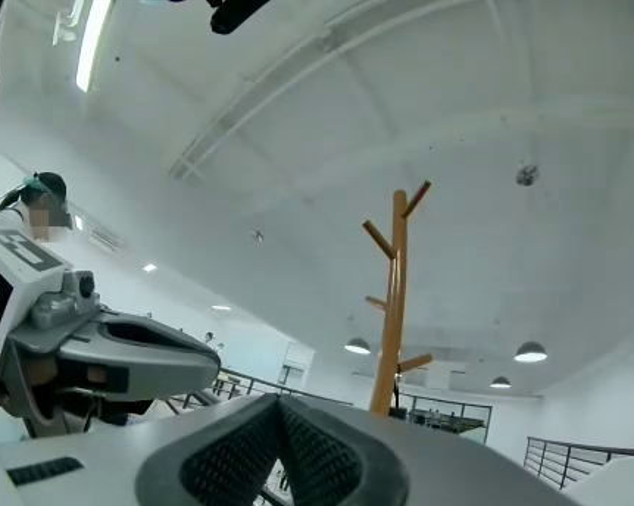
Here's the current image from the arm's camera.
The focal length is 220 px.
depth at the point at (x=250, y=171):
3.101 metres
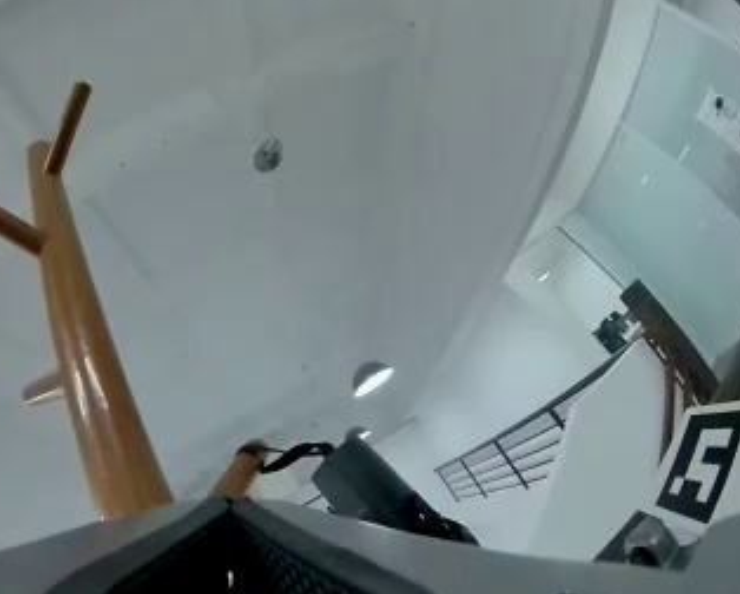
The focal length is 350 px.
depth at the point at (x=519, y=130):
2.732 metres
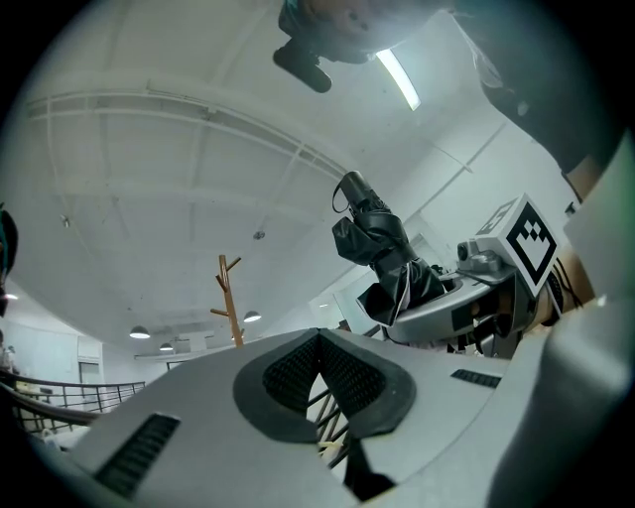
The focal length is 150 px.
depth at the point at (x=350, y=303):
5.178 metres
